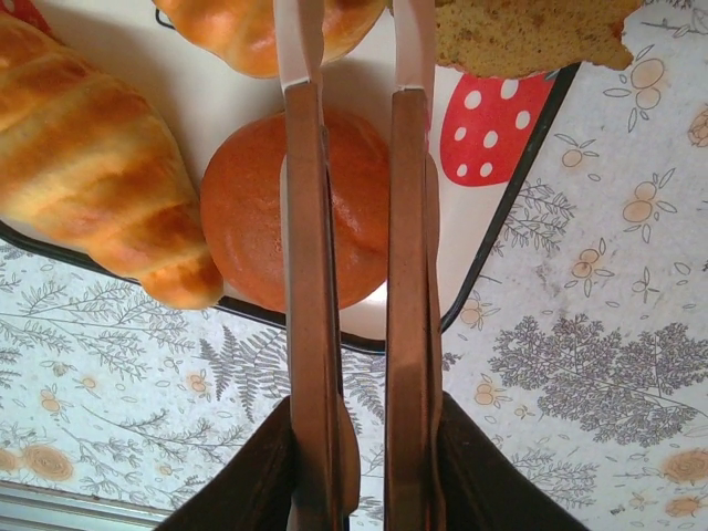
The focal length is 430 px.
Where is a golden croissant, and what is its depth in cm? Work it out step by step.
Pixel: (94, 176)
Edges: (62, 243), (142, 97)
Span in the image = √((142 − 62)² + (243 − 97)²) = 166 px
True span ≈ 7.1 cm
Distance = focal length × true span / span in the image = 430 × 7.1 / 166 = 18.4 cm
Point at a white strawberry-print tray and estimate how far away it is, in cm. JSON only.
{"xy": [485, 118], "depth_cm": 18.7}
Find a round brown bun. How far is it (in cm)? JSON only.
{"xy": [241, 177], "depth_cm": 16.7}
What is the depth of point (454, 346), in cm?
24.6
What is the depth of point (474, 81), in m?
0.18
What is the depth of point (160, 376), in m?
0.28
